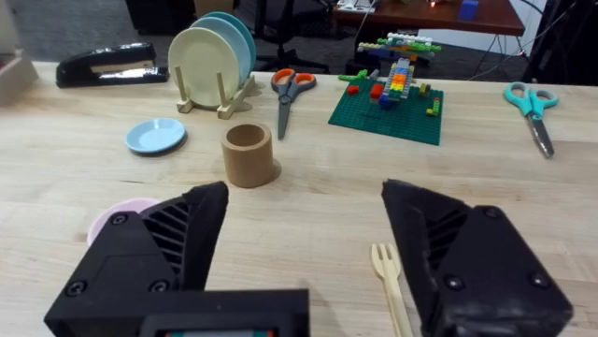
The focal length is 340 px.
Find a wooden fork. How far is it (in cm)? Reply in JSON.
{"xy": [387, 275], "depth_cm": 31.4}
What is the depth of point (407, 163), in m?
0.44
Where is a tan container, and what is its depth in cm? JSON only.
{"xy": [248, 153], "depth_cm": 37.5}
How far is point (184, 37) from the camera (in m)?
0.48
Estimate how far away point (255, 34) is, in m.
2.00
